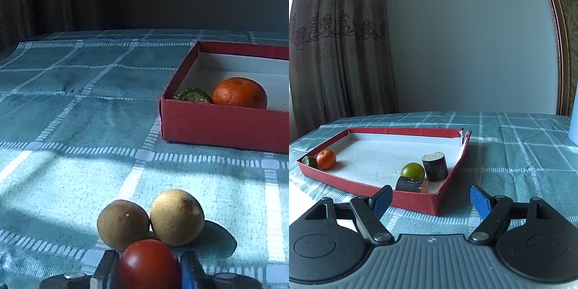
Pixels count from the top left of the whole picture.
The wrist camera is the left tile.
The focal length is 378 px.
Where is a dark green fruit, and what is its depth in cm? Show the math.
Location: (192, 95)
Edge pixels: (177, 93), (209, 96)
Size in pixels = √((209 − 177)² + (96 − 93)²) = 32 px
Physical size ≈ 2.5 cm
Distance from the camera = focal length × physical size ÷ size in pixels = 378 × 2.5 ÷ 32 = 29.5 cm
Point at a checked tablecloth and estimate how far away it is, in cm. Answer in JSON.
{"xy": [10, 130], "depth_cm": 31.5}
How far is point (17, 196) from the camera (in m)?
0.23
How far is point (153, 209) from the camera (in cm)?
18.5
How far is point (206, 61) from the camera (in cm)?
41.7
